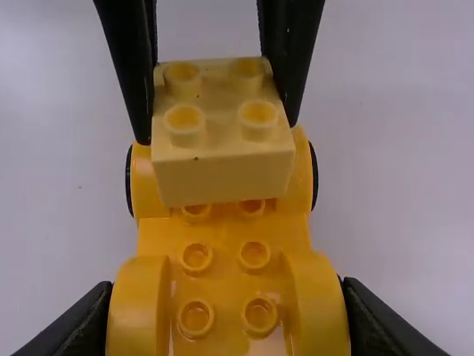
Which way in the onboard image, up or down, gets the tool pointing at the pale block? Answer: up
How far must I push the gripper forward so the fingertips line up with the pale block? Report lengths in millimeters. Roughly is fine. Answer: 8 mm
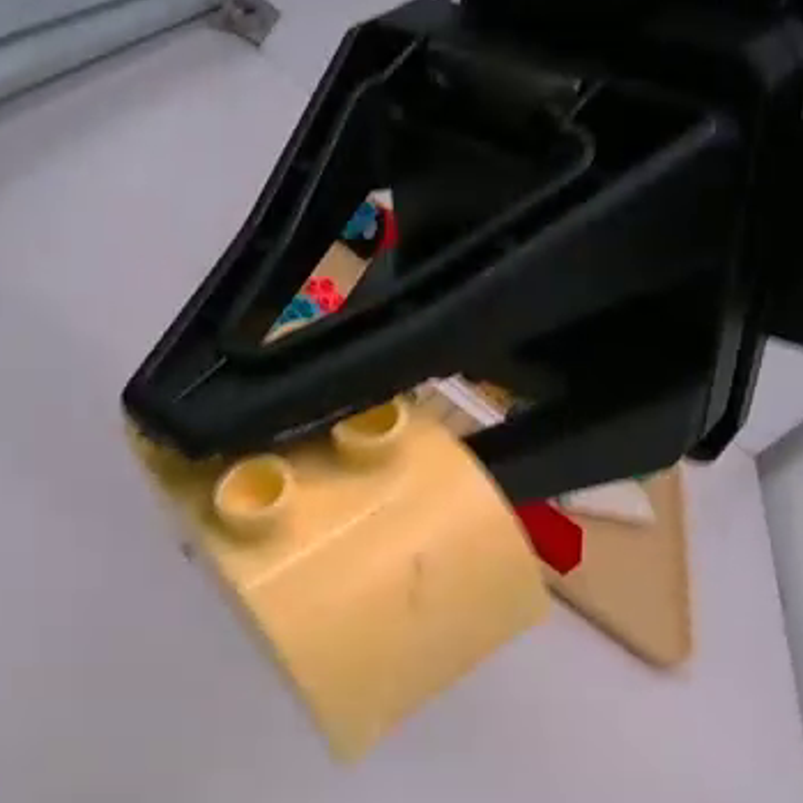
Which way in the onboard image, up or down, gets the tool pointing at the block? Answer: up
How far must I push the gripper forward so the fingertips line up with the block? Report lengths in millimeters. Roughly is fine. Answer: 12 mm
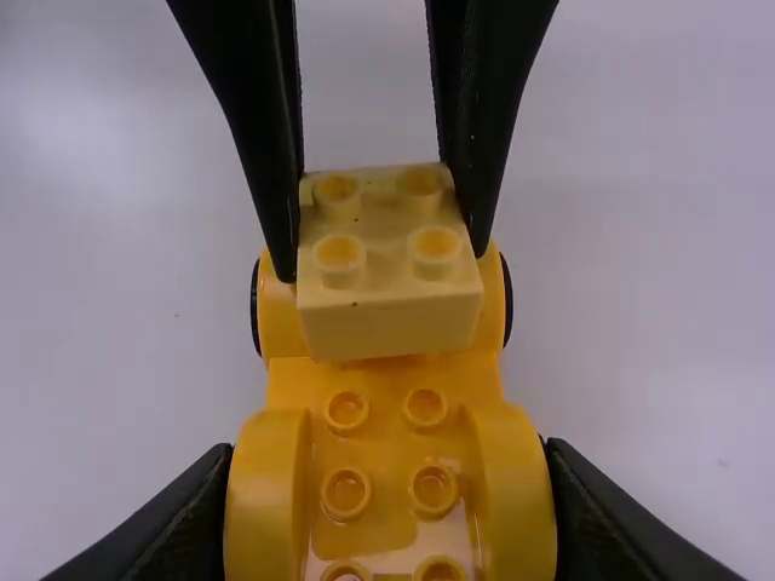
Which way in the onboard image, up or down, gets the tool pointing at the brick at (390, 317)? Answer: up
